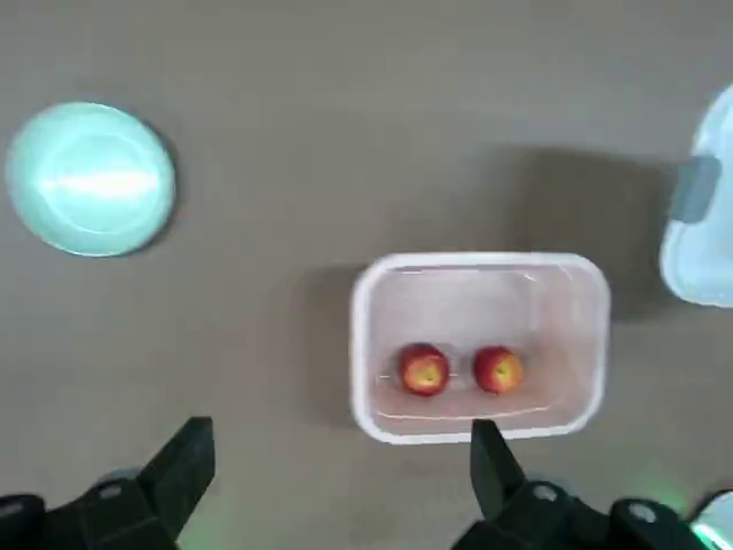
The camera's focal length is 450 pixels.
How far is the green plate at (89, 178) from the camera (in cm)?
55.8
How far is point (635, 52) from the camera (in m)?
0.68
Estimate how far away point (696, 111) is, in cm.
70.5
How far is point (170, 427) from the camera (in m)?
0.65
